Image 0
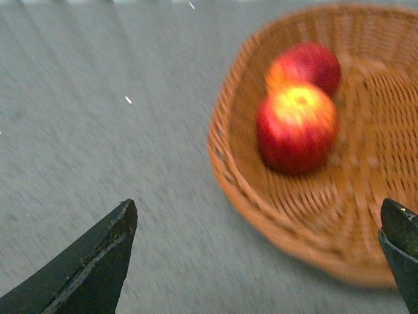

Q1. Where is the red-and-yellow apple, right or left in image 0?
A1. right

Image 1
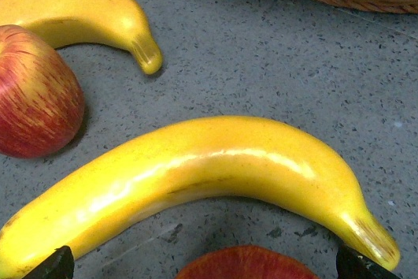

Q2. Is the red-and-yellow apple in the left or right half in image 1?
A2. left

